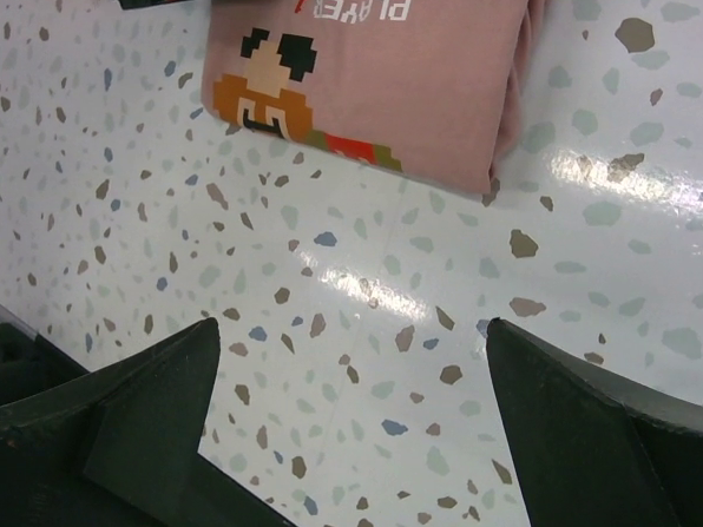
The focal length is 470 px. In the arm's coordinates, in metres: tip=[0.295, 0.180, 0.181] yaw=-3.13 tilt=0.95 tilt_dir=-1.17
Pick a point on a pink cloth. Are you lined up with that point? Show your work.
Pink cloth: at (398, 78)
Going straight down, the gripper lands at: (478, 297)
Gap right in the image ≈ -0.034 m
Gap up in the image ≈ 0.128 m
Image right, in the arm's axes = (cos(yaw), sin(yaw)) = (cos(-3.13), sin(-3.13)) = (-1.000, -0.012)
Image up, in the arm's axes = (-sin(yaw), cos(yaw)) = (0.012, -1.000)
Move = gap right × image right + gap up × image up = -0.034 × (-1.000, -0.012) + 0.128 × (0.012, -1.000) = (0.036, -0.128) m
Goal = tip + move = (0.295, 0.180) + (0.036, -0.128) = (0.331, 0.052) m
Length of the move = √(0.036² + (-0.128)²) = 0.133 m
Lined up (within 0.02 m)? 0.133 ≥ 0.02, so no
